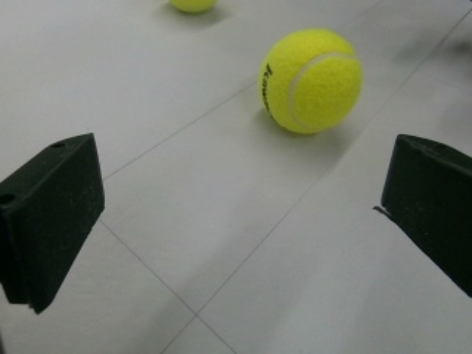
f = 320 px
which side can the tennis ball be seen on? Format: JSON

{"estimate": "right"}

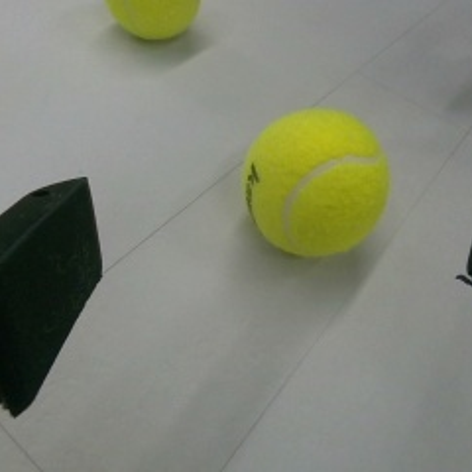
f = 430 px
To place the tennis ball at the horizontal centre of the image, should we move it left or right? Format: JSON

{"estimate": "left"}

